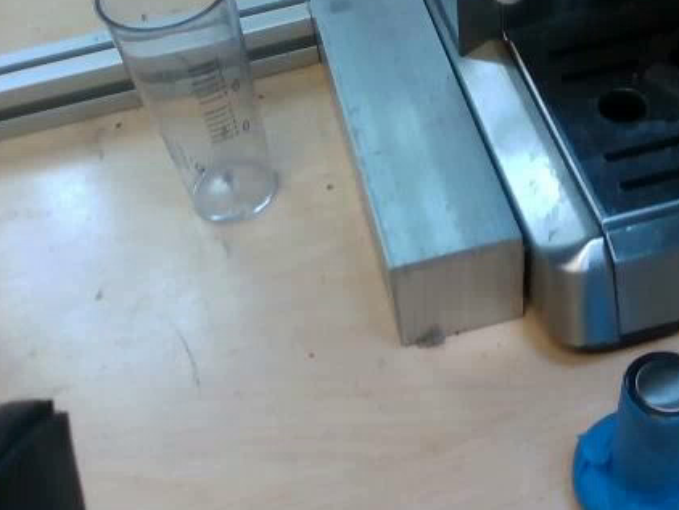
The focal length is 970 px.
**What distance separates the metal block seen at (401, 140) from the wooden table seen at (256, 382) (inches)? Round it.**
About 4 inches.

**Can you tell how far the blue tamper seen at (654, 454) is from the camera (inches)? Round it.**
It's 12 inches away.

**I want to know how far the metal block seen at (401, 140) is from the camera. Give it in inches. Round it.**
I'd estimate 16 inches.

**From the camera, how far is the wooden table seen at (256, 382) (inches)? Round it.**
It's roughly 16 inches from the lens.

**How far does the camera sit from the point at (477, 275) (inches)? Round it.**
I'd say 14 inches.

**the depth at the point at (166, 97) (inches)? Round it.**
The camera is 15 inches from the point at (166, 97).

